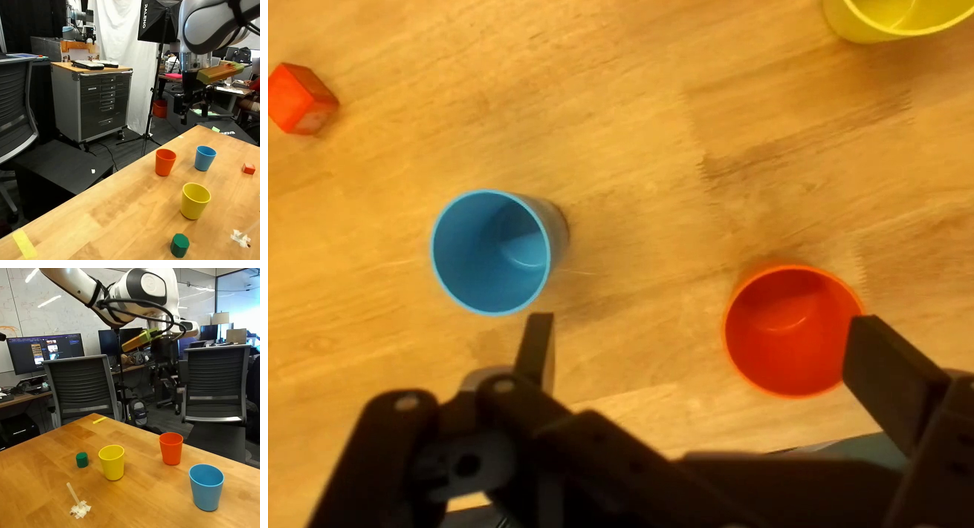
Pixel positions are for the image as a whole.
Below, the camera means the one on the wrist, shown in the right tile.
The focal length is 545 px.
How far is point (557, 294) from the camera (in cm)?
41.3
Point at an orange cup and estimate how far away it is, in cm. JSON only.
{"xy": [786, 337], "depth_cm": 37.6}
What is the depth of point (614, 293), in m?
0.404
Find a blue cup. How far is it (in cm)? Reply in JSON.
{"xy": [489, 255], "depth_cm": 39.3}
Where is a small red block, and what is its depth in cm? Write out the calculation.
Location: (293, 100)
Opposite edges: (274, 122), (318, 78)
Span in pixels = √((318 - 274)² + (122 - 78)²) = 62 px
Actual span ≈ 4.7 cm
Depth = focal length · actual span / span in pixels = 545 · 4.7 / 62 = 41.3 cm
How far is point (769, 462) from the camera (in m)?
0.095
